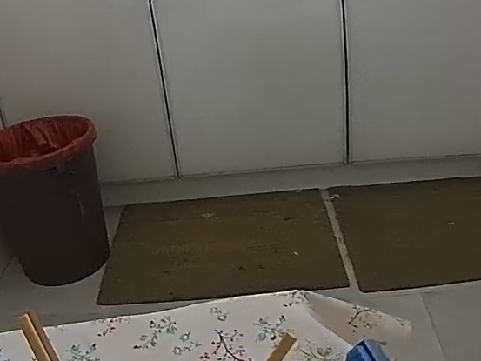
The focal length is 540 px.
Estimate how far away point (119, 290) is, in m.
1.067
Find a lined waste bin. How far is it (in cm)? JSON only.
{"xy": [34, 168], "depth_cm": 95.2}
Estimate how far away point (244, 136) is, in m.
1.197
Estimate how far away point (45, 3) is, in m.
1.064
